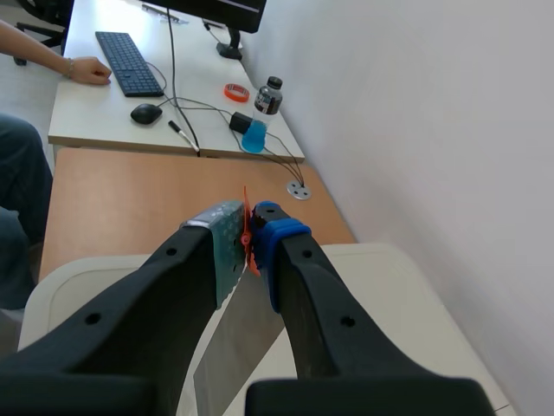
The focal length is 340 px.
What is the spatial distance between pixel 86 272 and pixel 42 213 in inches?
41.03

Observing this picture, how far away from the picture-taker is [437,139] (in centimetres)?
68.0

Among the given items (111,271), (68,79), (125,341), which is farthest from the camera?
(68,79)

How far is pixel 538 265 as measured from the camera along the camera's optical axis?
52.4 cm

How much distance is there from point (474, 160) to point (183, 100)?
32.71 inches

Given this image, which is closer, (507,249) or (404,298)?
(404,298)

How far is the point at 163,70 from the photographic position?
114.0cm

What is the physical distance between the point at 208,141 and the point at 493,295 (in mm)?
762

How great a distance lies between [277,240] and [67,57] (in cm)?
120.1

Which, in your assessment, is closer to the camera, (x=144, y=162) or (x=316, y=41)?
(x=144, y=162)

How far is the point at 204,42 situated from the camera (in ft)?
4.69

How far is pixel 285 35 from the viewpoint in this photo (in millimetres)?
1214

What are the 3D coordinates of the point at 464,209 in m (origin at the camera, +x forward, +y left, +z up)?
(0.634, -0.342, -0.006)

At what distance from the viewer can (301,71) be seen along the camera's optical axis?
44.23 inches

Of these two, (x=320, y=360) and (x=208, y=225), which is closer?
(x=320, y=360)

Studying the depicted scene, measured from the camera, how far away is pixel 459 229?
2.113 ft

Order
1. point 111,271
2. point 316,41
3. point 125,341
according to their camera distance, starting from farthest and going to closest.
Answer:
point 316,41 > point 111,271 > point 125,341

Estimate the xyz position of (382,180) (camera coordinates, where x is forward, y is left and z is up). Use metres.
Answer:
(0.817, -0.240, 0.061)

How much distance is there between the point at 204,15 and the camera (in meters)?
1.14

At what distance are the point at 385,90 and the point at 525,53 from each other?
0.30 metres

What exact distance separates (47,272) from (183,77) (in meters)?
0.81

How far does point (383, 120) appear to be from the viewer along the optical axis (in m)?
0.81

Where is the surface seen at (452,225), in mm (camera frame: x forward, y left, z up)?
(657, -331, -38)
